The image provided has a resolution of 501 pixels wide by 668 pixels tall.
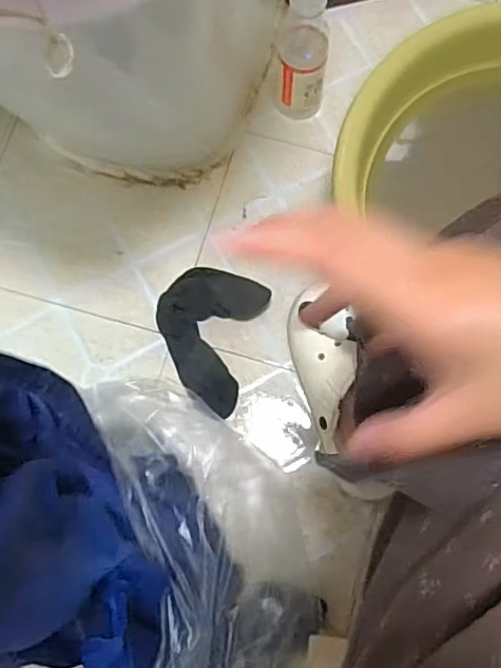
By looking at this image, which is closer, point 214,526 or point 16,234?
point 214,526

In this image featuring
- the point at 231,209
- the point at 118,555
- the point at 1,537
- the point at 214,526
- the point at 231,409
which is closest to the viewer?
the point at 1,537

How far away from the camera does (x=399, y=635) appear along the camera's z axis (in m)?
0.331

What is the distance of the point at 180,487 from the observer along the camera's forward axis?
64.3cm

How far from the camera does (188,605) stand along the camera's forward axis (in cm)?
57.1

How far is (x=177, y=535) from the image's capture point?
2.018ft

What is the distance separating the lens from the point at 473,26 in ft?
2.296

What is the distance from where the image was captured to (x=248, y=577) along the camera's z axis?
0.677 meters

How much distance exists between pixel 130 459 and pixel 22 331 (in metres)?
0.251

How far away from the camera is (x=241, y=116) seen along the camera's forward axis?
2.677 feet

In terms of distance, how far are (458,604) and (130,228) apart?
640 millimetres

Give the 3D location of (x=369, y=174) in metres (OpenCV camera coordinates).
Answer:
(0.140, -0.186, 0.694)

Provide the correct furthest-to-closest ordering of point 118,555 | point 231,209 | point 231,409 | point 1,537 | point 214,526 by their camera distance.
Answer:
point 231,209, point 231,409, point 214,526, point 118,555, point 1,537

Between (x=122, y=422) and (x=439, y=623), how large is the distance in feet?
1.455

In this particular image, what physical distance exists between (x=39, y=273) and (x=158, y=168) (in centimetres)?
21.0

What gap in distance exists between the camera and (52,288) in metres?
0.787

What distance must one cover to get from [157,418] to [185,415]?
0.031 m

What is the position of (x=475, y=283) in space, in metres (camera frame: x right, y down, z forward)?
(0.084, -0.019, 0.220)

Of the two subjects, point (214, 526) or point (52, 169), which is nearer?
point (214, 526)

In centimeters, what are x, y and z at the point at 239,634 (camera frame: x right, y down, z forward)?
(-1.0, 28.7, 56.6)

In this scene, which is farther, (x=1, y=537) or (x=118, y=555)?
(x=118, y=555)

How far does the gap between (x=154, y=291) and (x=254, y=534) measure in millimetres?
328

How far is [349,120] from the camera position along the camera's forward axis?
2.135 feet
